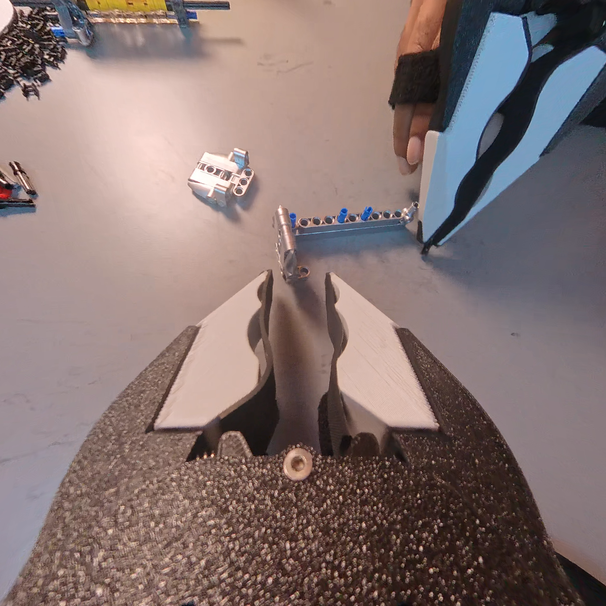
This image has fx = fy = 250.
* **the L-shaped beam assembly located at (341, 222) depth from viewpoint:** 0.17 metres
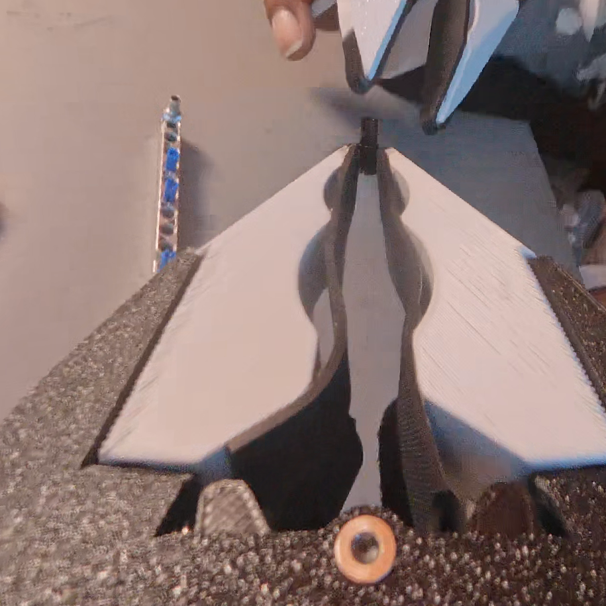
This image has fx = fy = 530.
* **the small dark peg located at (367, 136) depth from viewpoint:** 0.14 metres
